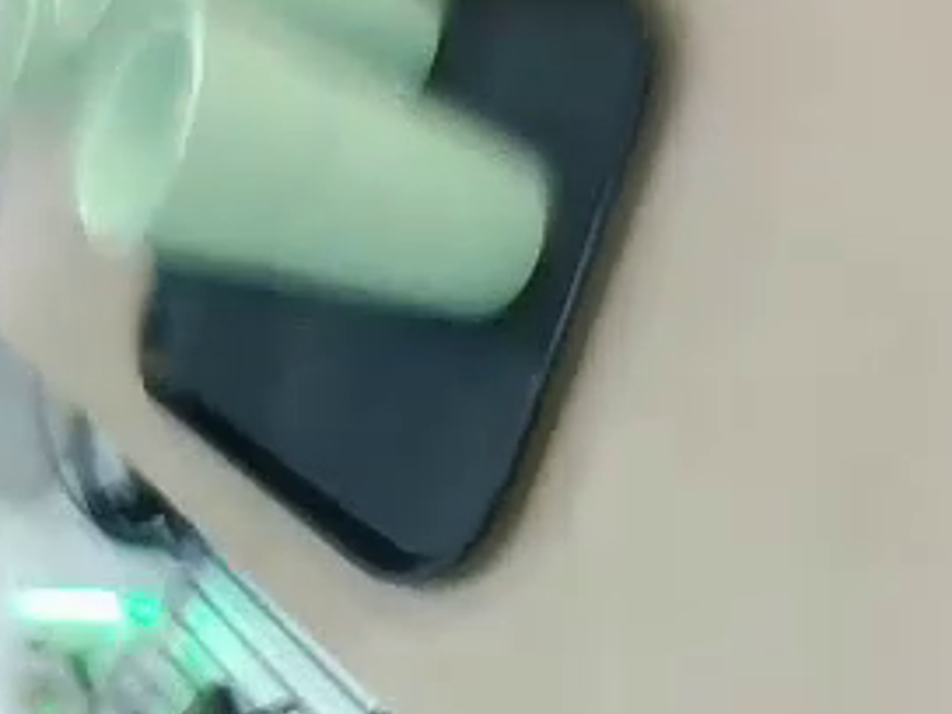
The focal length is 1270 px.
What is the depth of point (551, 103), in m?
0.480
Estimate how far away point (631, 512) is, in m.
0.420
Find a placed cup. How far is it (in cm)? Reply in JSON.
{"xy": [243, 152], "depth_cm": 38.2}
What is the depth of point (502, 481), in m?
0.451
